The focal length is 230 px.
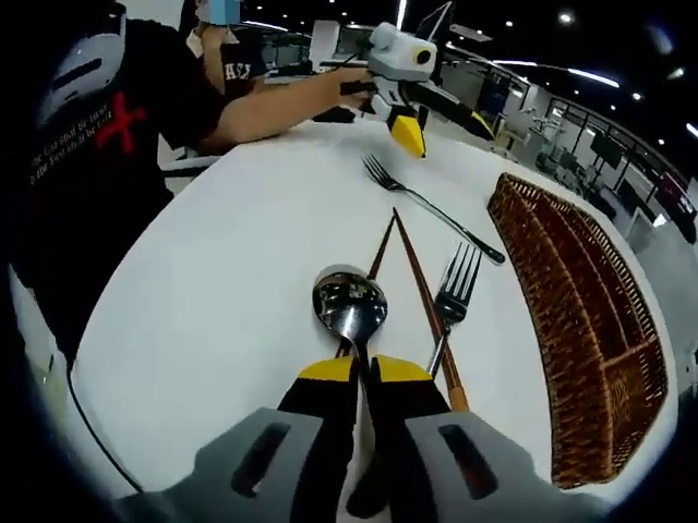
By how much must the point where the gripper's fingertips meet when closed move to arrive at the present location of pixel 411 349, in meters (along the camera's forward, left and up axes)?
(0.004, -0.019, -0.004)

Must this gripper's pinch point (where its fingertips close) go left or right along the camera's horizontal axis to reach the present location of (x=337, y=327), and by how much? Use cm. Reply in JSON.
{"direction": "left", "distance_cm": 2.5}

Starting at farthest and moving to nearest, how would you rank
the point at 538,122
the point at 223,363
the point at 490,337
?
the point at 538,122
the point at 490,337
the point at 223,363

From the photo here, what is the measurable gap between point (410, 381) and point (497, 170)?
48.2cm

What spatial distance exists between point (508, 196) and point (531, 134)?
15.472ft

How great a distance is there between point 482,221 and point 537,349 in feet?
0.528

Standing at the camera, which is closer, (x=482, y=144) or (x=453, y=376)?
(x=453, y=376)

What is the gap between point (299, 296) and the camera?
14.7 centimetres

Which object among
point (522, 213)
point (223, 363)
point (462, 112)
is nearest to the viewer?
point (223, 363)

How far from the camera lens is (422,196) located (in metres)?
0.260

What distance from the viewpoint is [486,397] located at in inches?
4.33

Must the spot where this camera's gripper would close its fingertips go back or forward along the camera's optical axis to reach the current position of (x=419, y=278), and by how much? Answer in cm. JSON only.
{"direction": "forward", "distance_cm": 4.4}

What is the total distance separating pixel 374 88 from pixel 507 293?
10.39 inches

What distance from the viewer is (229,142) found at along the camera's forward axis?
31.7 cm

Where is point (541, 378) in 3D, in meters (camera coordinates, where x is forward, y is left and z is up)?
(0.117, -0.138, -0.097)

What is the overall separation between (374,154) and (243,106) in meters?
0.238

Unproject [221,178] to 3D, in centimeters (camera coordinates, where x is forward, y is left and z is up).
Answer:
(23.7, 17.4, 9.3)

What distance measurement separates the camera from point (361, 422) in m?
0.097

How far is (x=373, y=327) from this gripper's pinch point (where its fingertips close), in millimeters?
13

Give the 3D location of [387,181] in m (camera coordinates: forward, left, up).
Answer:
(0.262, -0.030, 0.084)

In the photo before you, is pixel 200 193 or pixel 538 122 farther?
pixel 538 122

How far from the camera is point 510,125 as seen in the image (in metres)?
3.076

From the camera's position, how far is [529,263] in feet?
0.566

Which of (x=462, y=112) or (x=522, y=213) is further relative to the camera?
(x=462, y=112)

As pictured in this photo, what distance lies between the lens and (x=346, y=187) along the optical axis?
247 millimetres

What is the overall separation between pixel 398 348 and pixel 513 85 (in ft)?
20.270

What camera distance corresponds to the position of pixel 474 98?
4.097m
